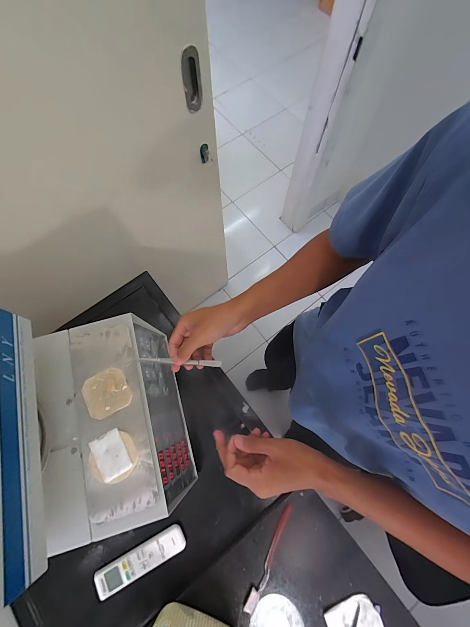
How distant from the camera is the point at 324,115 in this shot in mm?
1078

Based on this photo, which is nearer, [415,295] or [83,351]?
[415,295]

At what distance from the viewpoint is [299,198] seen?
57.55 inches

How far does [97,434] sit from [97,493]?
0.081 meters

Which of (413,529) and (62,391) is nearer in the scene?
(413,529)

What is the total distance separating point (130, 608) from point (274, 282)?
2.893 feet

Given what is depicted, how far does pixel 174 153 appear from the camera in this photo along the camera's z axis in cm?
67.2

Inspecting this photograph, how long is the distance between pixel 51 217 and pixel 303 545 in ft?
2.865

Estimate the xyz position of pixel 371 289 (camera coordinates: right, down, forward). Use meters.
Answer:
(0.144, -0.025, 0.292)

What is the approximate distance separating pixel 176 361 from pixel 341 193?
64.75 inches

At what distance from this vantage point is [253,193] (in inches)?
70.27

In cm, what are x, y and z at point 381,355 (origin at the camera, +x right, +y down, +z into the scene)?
(15.4, 4.5, 29.1)

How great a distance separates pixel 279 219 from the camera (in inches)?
67.32

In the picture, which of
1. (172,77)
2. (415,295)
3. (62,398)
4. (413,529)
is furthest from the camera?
(172,77)

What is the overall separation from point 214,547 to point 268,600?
0.525 metres

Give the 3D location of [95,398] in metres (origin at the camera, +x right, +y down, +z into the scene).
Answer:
(-0.219, 0.134, 0.433)

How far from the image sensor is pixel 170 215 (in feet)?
2.760

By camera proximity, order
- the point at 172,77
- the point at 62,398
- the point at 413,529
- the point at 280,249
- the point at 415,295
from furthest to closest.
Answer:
the point at 280,249 > the point at 172,77 > the point at 62,398 > the point at 413,529 > the point at 415,295

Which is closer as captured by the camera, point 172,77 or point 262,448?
point 262,448

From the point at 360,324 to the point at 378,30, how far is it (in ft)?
3.224

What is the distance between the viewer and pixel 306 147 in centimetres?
120.3

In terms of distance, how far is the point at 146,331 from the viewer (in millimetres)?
597

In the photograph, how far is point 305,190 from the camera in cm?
140.6
